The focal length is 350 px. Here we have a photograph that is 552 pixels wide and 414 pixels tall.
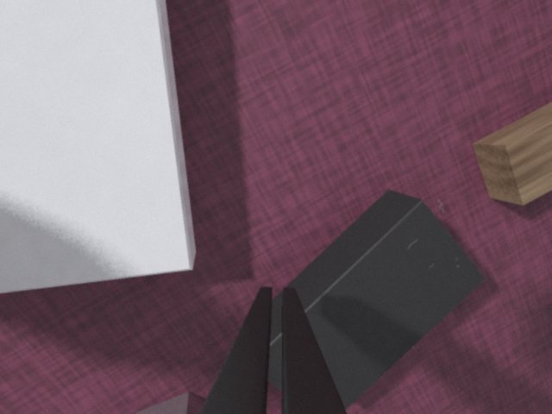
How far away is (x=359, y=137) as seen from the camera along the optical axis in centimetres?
13.5

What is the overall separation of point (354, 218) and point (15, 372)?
143 mm

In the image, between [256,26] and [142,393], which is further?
[142,393]

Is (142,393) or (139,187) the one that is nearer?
(139,187)

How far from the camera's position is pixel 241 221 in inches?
5.28

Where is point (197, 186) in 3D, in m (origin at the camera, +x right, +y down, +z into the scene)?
(-0.029, -0.007, 0.129)

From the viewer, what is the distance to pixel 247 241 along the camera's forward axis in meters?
0.136

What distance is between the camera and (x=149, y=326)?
0.136 metres

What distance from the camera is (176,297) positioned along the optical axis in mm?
136

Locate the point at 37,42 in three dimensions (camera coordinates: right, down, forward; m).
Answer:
(-0.064, -0.044, 0.094)

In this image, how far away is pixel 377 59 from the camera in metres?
0.130

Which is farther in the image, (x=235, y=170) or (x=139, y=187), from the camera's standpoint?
(x=235, y=170)

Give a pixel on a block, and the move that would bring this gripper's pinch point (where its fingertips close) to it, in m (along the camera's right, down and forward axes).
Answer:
(377,291), offset (0.035, 0.005, 0.027)

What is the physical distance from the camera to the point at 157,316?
0.136 meters

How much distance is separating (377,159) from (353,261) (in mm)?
44

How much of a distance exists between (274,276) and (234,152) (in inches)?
2.05

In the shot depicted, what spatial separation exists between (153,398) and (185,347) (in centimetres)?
2.6

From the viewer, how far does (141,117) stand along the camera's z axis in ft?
0.335
